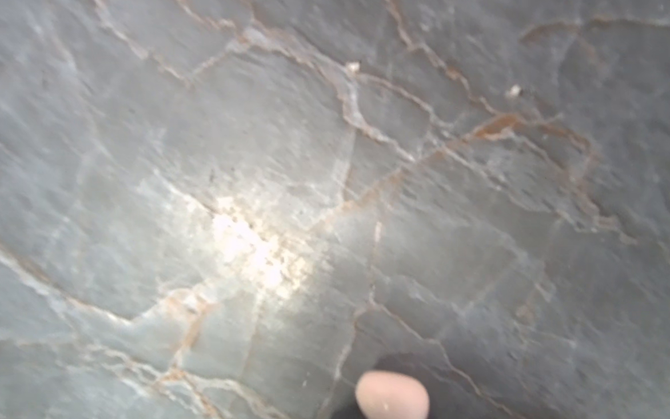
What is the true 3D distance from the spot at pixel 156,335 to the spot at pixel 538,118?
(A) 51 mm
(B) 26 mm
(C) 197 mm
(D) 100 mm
D
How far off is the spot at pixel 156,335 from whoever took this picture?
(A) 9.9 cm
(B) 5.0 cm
A
